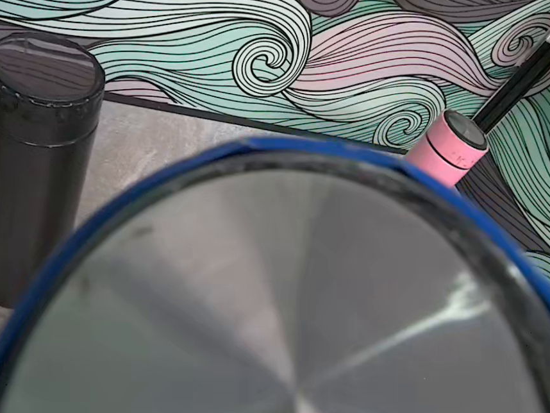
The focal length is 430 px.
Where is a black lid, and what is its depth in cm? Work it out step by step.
Position in the image: (45, 79)
Edge pixels: (40, 144), (47, 34)
Span in the image = √((47 - 40)² + (144 - 34)²) = 110 px
Physical span ≈ 6.6 cm
Depth = focal length · physical span / span in the image = 430 · 6.6 / 110 = 25.8 cm
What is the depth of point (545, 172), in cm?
77.6
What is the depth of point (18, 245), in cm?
31.3
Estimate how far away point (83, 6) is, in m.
0.530
